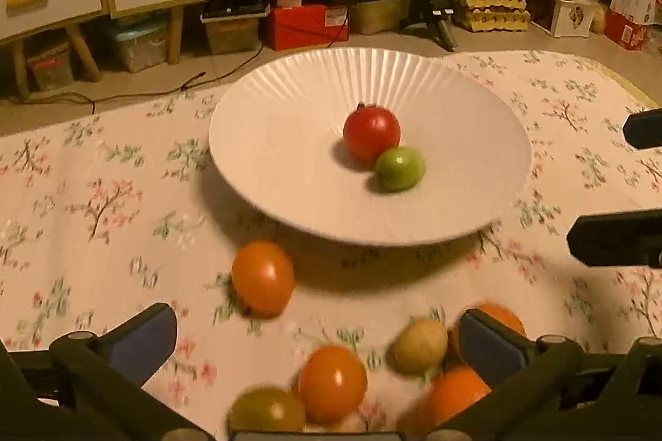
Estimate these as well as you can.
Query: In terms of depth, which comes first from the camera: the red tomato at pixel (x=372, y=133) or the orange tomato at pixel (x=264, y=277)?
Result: The orange tomato.
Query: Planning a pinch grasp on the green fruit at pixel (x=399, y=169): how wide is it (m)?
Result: Roughly 0.035 m.
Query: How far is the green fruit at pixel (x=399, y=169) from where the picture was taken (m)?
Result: Roughly 0.273 m.
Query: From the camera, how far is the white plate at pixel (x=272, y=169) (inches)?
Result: Roughly 10.8 in.
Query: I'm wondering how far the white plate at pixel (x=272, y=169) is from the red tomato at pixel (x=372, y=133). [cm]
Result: Roughly 7.0 cm.
